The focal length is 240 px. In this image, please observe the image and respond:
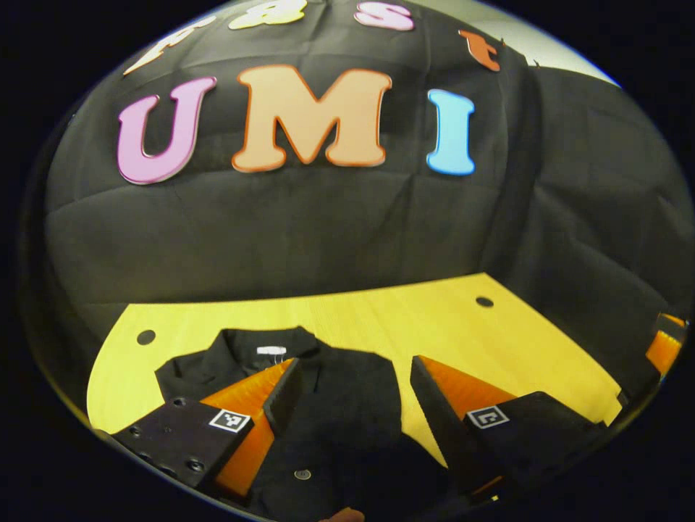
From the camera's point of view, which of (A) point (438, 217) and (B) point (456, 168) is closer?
(B) point (456, 168)

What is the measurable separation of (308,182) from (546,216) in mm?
699

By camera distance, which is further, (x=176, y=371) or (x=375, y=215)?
(x=375, y=215)

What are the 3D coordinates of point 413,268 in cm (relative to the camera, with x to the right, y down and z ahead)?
(19.0, 2.5, 64.7)

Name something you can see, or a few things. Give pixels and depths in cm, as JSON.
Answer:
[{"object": "black collared garment", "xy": [341, 395], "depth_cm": 26.9}, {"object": "yellow table", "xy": [515, 341], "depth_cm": 37.5}]

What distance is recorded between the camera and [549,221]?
1.651 ft

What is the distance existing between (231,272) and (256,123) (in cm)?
38.7

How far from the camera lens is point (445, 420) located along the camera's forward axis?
6.7 centimetres

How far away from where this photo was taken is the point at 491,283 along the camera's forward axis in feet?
2.093

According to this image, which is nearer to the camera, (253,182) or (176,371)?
(176,371)

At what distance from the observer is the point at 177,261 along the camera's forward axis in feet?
1.461

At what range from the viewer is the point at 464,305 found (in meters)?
0.517

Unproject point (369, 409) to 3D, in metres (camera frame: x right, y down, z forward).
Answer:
(0.027, 0.226, 0.246)

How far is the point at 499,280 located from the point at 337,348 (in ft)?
1.997

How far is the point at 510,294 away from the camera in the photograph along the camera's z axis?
0.564 m

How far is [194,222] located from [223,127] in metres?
0.244

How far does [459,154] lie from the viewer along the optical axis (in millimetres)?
473

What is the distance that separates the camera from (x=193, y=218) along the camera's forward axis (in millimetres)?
420
